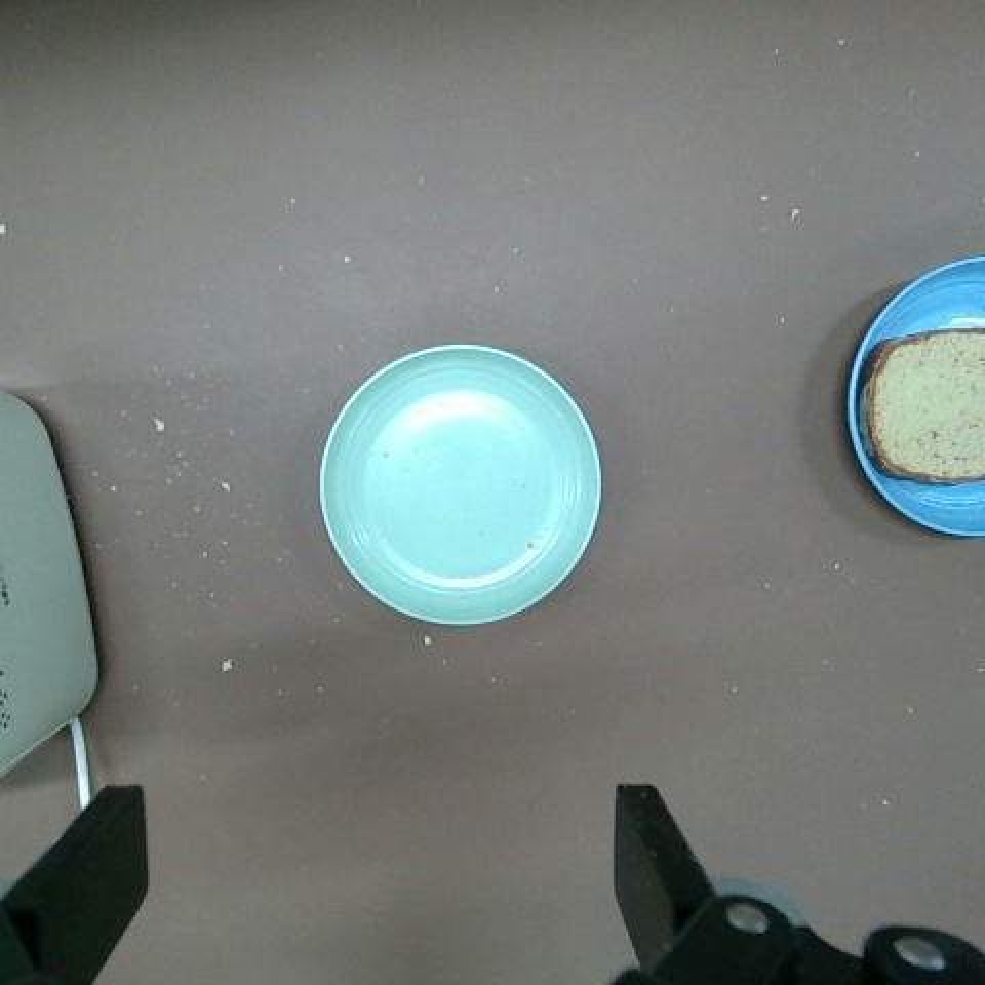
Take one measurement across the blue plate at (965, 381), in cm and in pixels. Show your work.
Physical span ≈ 19.6 cm
Endpoints: (965, 261), (965, 534)
Apparent span = 534 − 261 = 273 px
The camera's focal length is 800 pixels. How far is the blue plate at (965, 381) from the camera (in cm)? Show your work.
Distance = focal length × physical span / apparent span = 800 × 19.6 / 273 = 57.4 cm
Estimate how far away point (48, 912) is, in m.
0.114
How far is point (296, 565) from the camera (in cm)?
59.2
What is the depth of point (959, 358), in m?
0.560
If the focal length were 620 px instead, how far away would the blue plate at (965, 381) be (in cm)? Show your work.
Distance = focal length × physical span / apparent span = 620 × 19.6 / 273 = 44.5 cm
